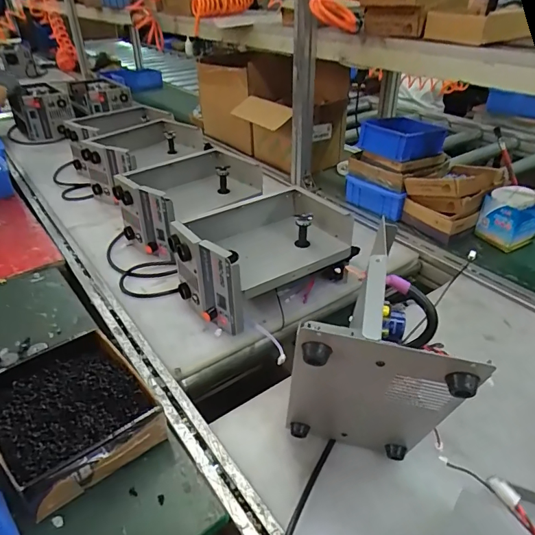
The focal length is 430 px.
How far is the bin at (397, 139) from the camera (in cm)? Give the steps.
Edge pixels: (360, 130), (442, 148)
Physical size: about 20.9 cm
Size in pixels = sqrt((442 - 360)^2 + (148 - 130)^2) = 84 px
Depth = focal length * physical size / size in pixels = 430 * 20.9 / 84 = 107.0 cm
